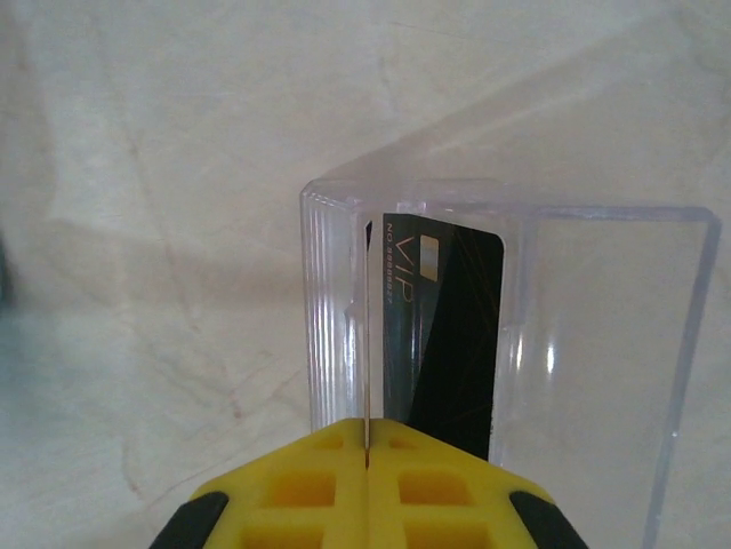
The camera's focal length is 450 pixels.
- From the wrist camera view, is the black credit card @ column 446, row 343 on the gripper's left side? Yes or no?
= no
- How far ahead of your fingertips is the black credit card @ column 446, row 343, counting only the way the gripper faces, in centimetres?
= 3.2
